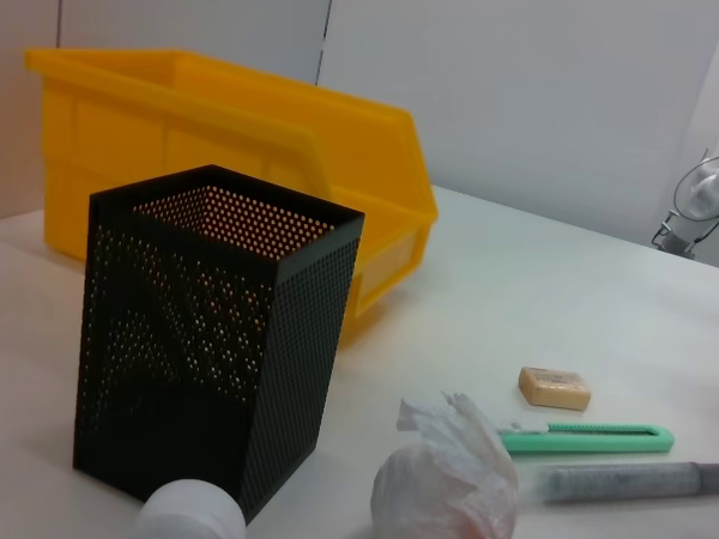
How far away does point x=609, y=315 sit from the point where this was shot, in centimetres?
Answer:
54.4 centimetres
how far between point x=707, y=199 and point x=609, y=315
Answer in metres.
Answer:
1.402 metres
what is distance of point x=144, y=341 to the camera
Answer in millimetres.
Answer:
247 millimetres
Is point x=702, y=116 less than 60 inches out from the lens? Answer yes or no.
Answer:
No
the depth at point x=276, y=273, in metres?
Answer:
0.221 metres
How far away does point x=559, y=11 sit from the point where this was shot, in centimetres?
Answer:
75.4 centimetres
